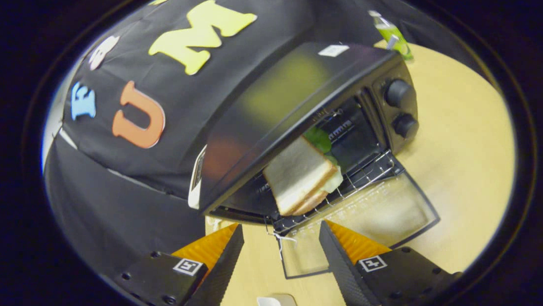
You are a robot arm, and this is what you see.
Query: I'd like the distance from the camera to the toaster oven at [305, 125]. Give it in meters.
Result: Its depth is about 0.143m.
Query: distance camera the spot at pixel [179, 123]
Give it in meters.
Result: Somewhere near 0.558m.
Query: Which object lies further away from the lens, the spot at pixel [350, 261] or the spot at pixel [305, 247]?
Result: I think the spot at pixel [305, 247].
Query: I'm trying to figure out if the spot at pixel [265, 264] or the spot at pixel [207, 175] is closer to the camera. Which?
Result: I'd say the spot at pixel [207, 175].
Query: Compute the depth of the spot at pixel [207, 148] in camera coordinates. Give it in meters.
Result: 0.320m, roughly.
